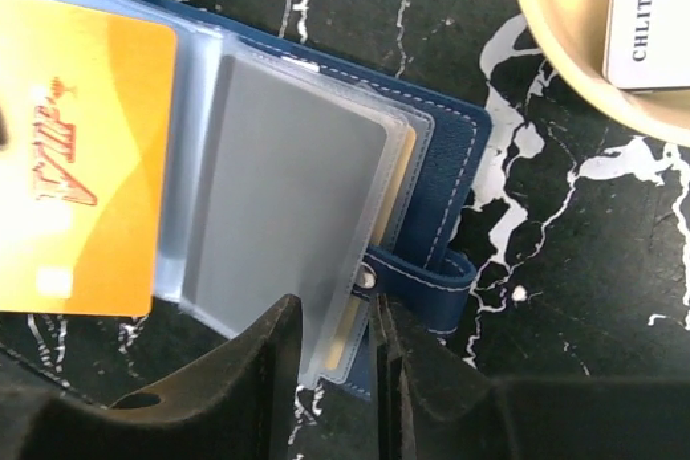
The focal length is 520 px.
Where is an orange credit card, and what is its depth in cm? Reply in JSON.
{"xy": [48, 219], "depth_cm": 13.9}
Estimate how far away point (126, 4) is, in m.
0.147
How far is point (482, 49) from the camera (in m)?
0.129
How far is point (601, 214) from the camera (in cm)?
13.2
